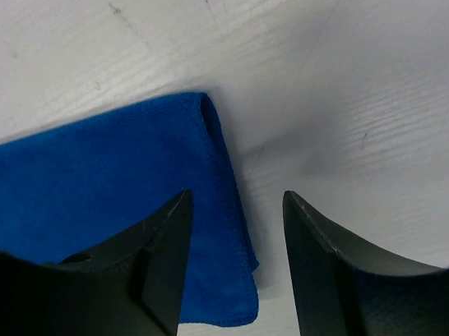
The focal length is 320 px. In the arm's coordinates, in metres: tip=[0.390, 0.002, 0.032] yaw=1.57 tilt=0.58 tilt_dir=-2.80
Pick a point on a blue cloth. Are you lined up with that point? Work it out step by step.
Blue cloth: at (53, 191)
Spot straight below the gripper: (246, 180)
Gap right in the image: about -0.118 m
Gap up in the image: about -0.016 m
Image right, in the arm's axes = (cos(yaw), sin(yaw)) = (cos(1.57), sin(1.57)) = (0.001, 1.000)
Image up, in the arm's axes = (-sin(yaw), cos(yaw)) = (-1.000, 0.001)
Move = gap right * image right + gap up * image up = -0.118 * (0.001, 1.000) + (-0.016) * (-1.000, 0.001) = (0.016, -0.118) m
New position = tip + move = (0.390, 0.002) + (0.016, -0.118) = (0.406, -0.116) m
Length of the move = sqrt(0.016^2 + (-0.118)^2) = 0.119 m
Lined up (within 0.02 m)? 0.119 >= 0.02, so no
